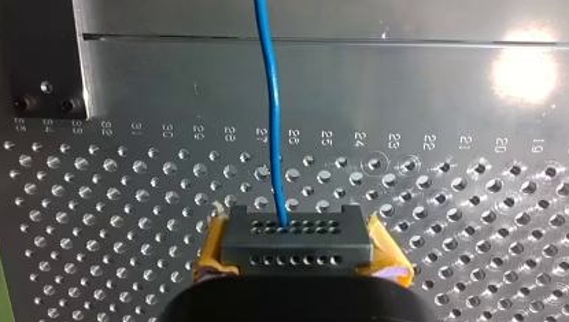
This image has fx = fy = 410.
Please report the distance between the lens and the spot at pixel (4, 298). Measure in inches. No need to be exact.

Estimated at 12 in.

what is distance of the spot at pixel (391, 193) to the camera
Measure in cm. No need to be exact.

I'd estimate 25 cm.

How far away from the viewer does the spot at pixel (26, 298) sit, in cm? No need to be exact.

Its depth is about 31 cm.

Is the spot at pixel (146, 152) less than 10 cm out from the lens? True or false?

false

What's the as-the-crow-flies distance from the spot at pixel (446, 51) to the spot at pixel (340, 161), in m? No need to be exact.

About 0.09 m, straight-line.

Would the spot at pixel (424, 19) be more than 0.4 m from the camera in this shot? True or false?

false

